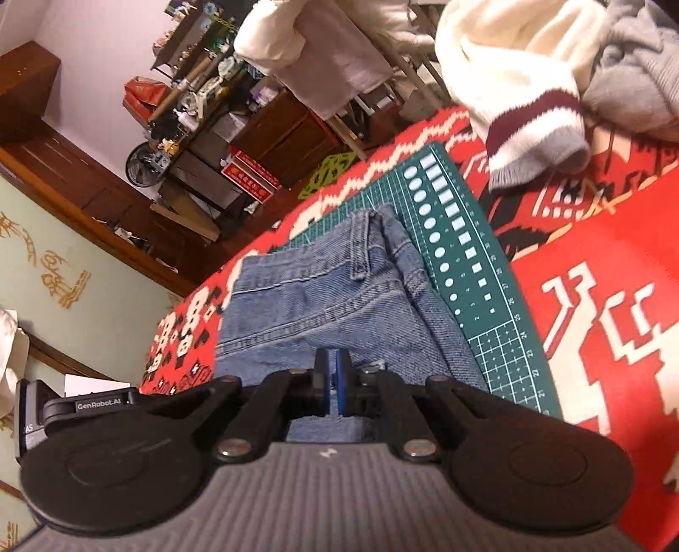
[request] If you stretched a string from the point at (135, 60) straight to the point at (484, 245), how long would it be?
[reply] 2.42 metres
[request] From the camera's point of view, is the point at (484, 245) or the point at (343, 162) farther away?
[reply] The point at (343, 162)
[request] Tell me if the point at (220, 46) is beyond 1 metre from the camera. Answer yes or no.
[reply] Yes
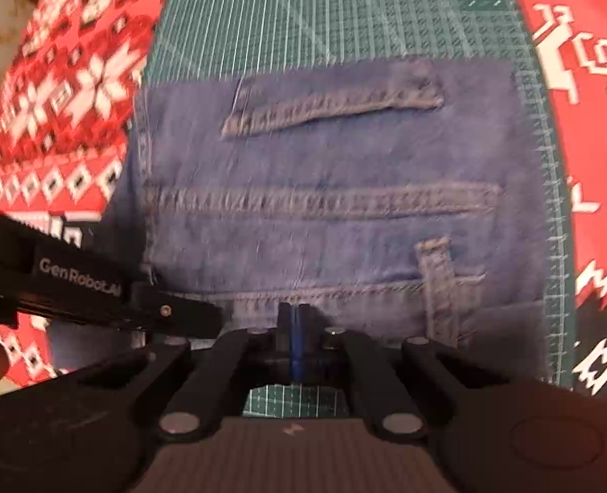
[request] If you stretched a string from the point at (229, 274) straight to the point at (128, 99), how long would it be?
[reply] 0.20 metres
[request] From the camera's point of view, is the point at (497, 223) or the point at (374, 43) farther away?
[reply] The point at (374, 43)
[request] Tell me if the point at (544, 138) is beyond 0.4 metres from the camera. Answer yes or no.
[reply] No
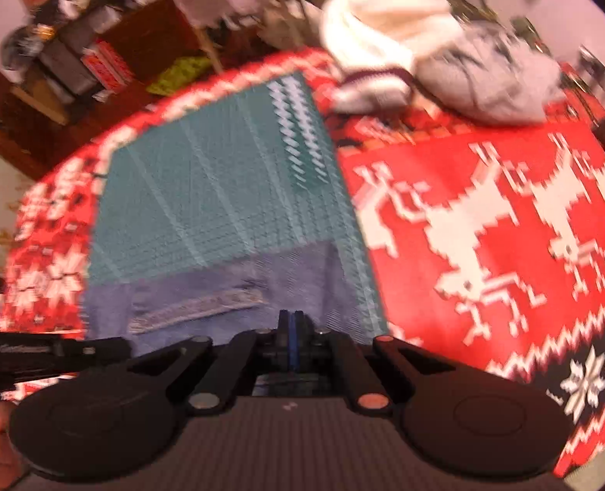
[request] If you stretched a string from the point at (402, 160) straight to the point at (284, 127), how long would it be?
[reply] 0.12 metres
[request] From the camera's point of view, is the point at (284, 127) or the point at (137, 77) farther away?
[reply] The point at (137, 77)
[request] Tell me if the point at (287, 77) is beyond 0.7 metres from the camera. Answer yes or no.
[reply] No
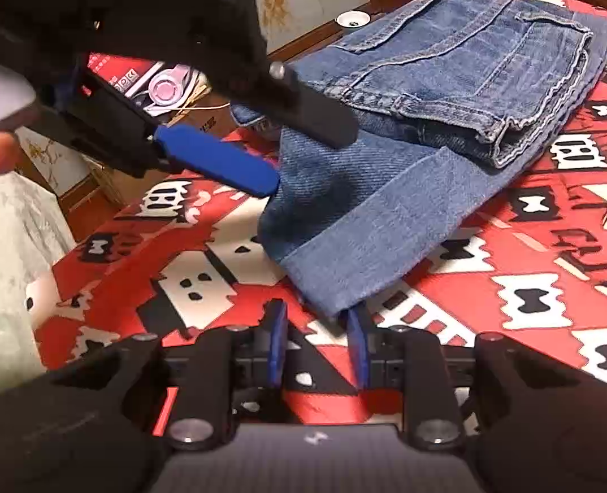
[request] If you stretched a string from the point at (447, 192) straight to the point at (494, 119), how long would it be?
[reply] 0.04 metres
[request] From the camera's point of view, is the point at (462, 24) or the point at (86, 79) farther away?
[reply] The point at (462, 24)
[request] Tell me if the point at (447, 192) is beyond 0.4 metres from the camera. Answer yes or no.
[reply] No
